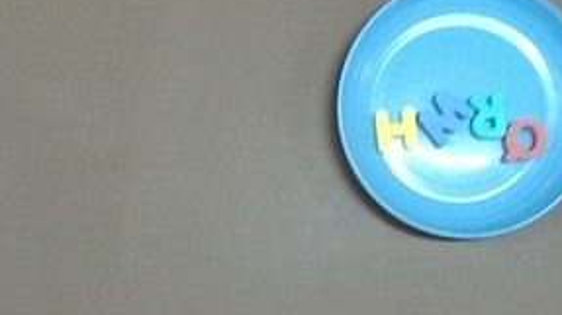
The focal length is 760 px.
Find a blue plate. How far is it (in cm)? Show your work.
Pixel: (467, 81)
Opposite edges: (375, 199), (561, 14)
Span in pixels = √((561 - 375)² + (199 - 14)²) = 262 px
Actual span ≈ 19.8 cm
Distance from the camera = focal length · actual span / span in pixels = 760 · 19.8 / 262 = 57.4 cm
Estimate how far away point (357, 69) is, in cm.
57.4
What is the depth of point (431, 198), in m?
0.58
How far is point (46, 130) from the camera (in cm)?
59.2
